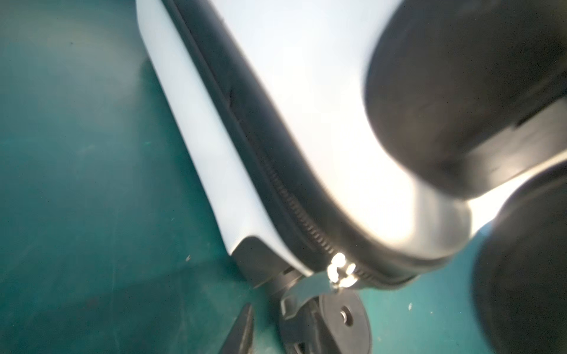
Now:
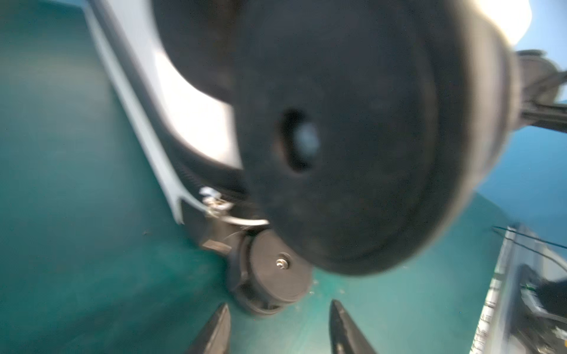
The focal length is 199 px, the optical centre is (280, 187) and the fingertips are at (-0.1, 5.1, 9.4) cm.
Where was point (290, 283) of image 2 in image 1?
[358, 344]
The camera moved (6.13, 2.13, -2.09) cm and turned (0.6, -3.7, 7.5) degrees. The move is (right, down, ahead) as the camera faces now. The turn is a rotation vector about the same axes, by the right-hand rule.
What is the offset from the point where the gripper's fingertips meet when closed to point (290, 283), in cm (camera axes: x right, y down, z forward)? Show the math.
Same point in image 1: (358, 344)
Lens distortion: small
With the camera's turn undone = (358, 344) rotated by (-0.6, 3.7, -7.5) degrees = (395, 340)
Parallax in x = 395 − 290 = 105 px
Pixels from centre = 395 − 280 = 115 px
Depth = (focal length × move right − pixels from centre × move ahead) / parallax = (199 × 6.13 − 115 × (-2.09)) / 105 = (1219.87 − (-240.35)) / 105 = 1460.22 / 105 = 13.9 cm
Right of the camera ≈ 0.7 cm
Down from the camera ≈ 6.2 cm
Offset = (right, down, depth) − fingertips = (0.7, 6.2, 13.9) − (-0.1, 5.1, 9.4) = (0.8, 1.1, 4.5) cm
Between the fingers? no
